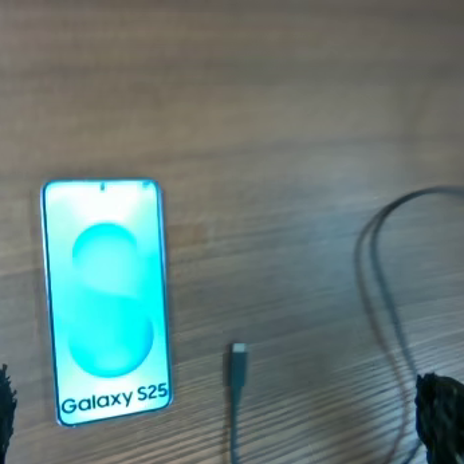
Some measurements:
How far should you strafe to line up with the phone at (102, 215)? Give it in inches. -> Left: 2.9 inches
What's the forward offset of the phone from the fingertips along the tool axis? Give it in inches. -> 6.8 inches
